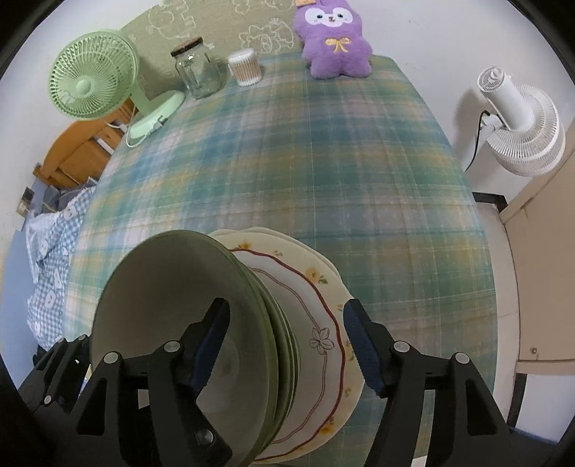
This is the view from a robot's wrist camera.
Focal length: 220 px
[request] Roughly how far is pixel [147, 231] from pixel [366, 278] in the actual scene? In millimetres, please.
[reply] Roughly 289 mm.
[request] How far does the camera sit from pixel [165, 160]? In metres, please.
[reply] Around 0.324 m.
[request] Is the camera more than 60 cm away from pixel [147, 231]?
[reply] Nope.
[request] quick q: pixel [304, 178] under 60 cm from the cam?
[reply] Yep.
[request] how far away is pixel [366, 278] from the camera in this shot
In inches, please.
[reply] 7.7 in.
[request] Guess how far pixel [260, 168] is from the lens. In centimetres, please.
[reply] I'd say 26.7 cm.
